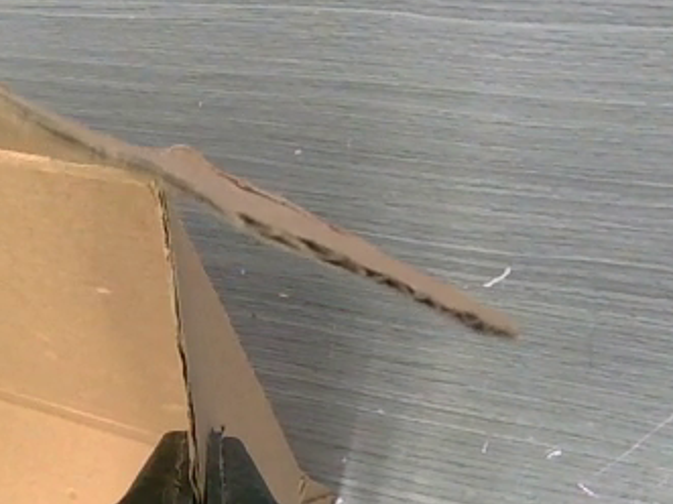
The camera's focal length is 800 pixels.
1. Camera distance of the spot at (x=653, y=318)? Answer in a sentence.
The estimated depth of the spot at (x=653, y=318) from the camera is 12.8 inches.
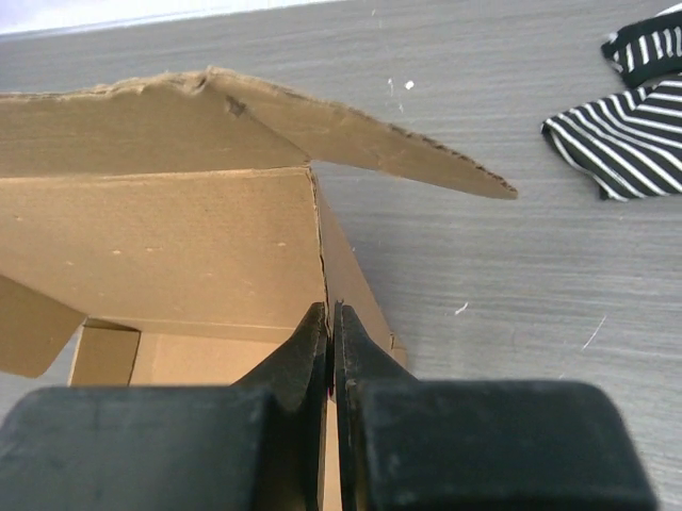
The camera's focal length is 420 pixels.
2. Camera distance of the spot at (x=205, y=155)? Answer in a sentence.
The estimated depth of the spot at (x=205, y=155) from the camera is 4.6 inches.
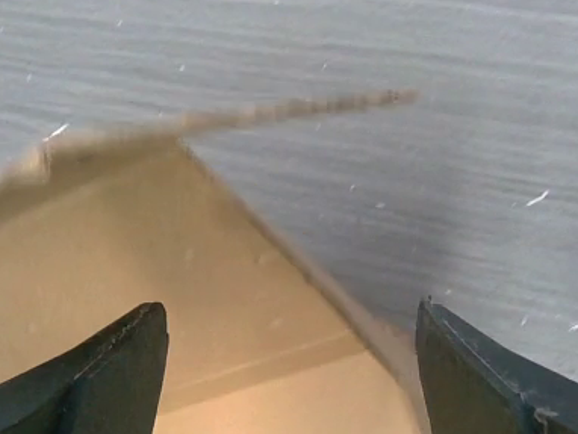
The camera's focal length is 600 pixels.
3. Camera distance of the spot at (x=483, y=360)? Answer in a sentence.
The estimated depth of the spot at (x=483, y=360) from the camera is 4.0 inches.
